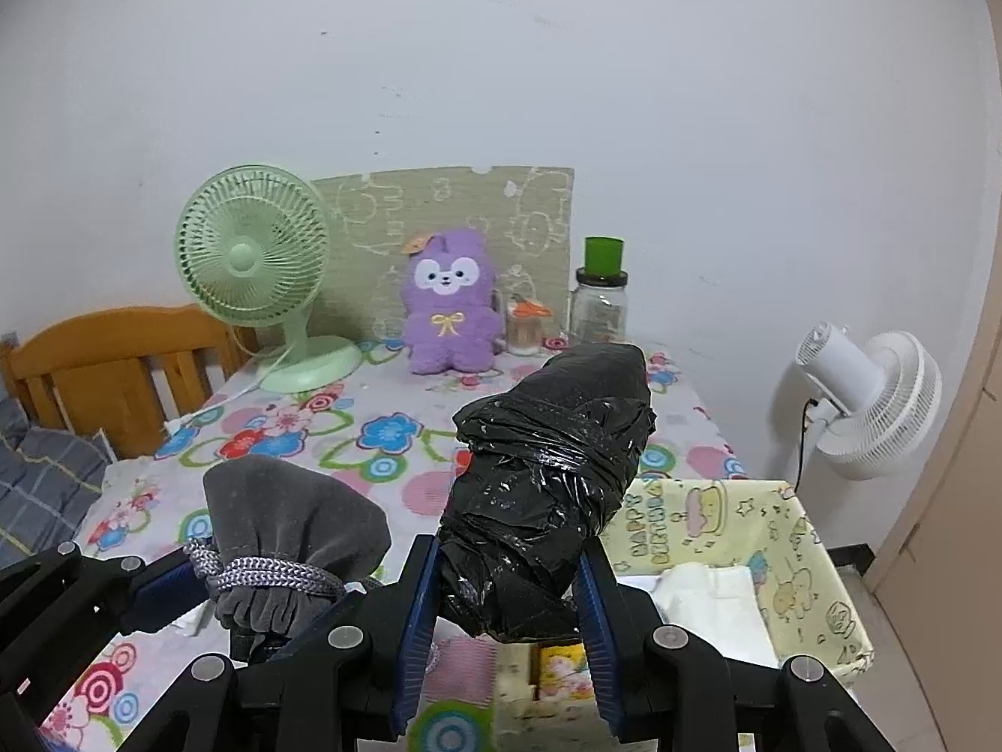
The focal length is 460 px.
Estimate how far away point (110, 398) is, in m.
0.77
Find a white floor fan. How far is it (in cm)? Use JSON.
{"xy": [883, 388], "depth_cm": 58.0}
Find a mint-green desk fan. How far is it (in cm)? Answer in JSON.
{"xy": [253, 225], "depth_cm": 44.8}
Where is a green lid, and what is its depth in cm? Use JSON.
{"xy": [604, 252], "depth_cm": 56.4}
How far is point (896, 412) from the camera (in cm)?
53.1
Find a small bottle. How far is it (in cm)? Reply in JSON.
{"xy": [599, 296], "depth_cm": 59.2}
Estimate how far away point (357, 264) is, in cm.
69.8
